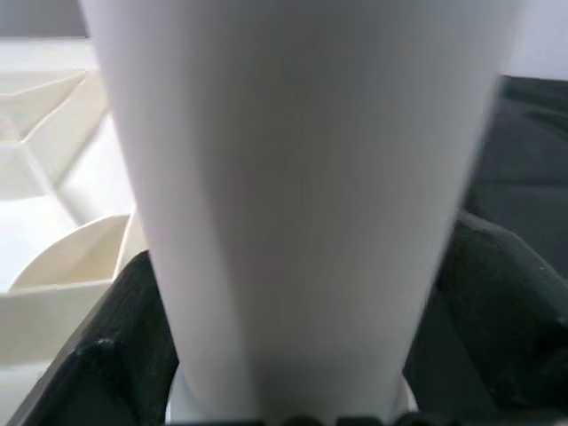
**Question:** Compared to the surface at column 188, row 84, how much farther from the lens is the surface at column 488, row 258? Answer in inches. Round it.
**Answer:** 1

**Question:** Tell me the distance between the surface at column 188, row 84 and the surface at column 399, row 363. Answer in inches. Round it.
**Answer:** 2

**Question:** Can you tell how far the surface at column 473, row 353 is from the camera? Answer in inches. Round it.
**Answer:** 3

**Question:** i need the depth for the surface at column 377, row 239
Answer in inches. Round it.
**Answer:** 2

**Question:** From the camera, how far is the surface at column 471, row 359? Answer in inches. Round it.
**Answer:** 3

**Question:** 3 inches — is the surface at column 155, row 399 closer than that to the camera?
**Answer:** Yes.

